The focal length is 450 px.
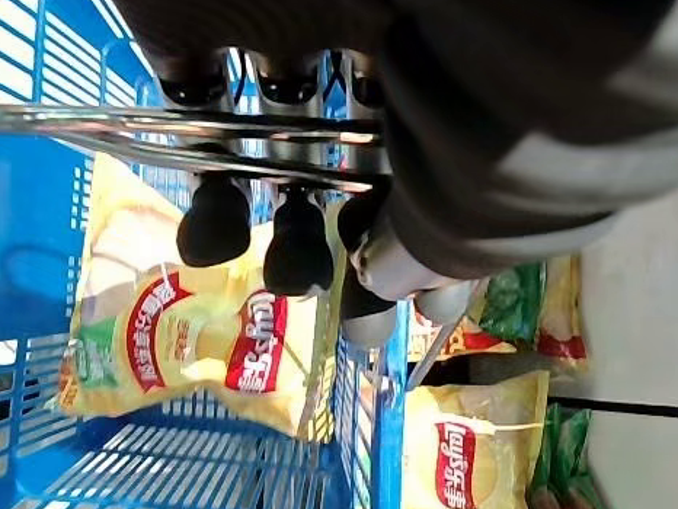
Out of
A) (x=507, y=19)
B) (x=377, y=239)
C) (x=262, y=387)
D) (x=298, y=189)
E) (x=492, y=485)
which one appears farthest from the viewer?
(x=492, y=485)

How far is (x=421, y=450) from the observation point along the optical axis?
1.623 feet

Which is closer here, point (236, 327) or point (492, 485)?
point (236, 327)

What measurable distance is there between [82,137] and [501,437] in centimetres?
48.5

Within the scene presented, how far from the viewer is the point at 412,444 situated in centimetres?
50.2

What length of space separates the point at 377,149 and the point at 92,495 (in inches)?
10.64

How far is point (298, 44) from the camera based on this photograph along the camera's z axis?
78 millimetres

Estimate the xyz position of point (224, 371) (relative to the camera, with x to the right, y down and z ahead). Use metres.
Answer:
(-0.070, 0.071, 0.266)

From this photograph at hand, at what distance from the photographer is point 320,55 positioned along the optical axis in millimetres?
93

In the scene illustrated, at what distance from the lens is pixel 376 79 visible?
9.8 cm

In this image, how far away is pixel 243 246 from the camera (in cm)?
13.3

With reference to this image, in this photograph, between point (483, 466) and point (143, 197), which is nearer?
point (143, 197)

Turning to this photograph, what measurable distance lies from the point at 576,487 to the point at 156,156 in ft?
1.910

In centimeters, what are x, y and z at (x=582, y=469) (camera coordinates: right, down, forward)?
(28.0, 24.8, 52.7)

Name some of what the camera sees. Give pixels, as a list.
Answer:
- bag (189, 339)

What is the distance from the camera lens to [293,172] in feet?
0.391

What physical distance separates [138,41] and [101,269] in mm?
224

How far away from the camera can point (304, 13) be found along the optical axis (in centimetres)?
7.0
